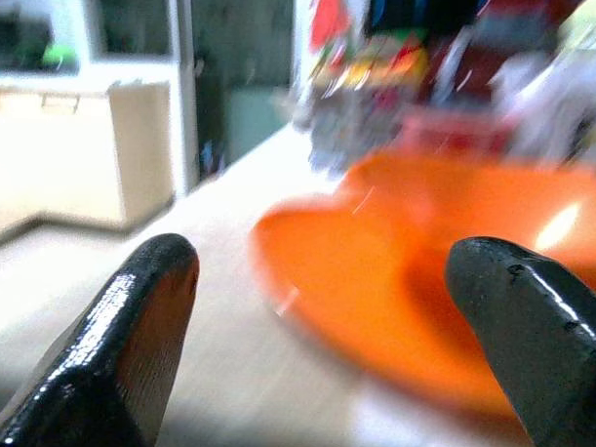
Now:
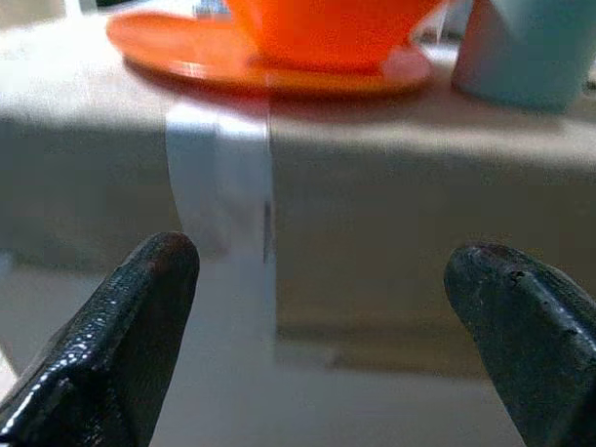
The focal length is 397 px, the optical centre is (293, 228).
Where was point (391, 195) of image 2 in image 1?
out of view
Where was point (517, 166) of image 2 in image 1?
out of view
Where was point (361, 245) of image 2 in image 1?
out of view
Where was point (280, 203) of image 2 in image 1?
out of view
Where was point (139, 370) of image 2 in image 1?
on the gripper
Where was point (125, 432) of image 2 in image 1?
on the gripper
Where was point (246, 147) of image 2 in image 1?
out of view
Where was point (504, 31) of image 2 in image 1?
out of view
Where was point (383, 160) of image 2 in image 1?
out of view
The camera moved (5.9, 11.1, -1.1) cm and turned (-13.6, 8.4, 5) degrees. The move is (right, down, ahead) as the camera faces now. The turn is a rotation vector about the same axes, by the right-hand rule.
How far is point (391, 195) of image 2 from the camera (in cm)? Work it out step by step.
Match in image 1: out of view, so can't triangulate
Depth ≈ 18.9 cm
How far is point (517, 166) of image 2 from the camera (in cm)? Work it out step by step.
Match in image 1: out of view, so can't triangulate
Depth ≈ 18.4 cm
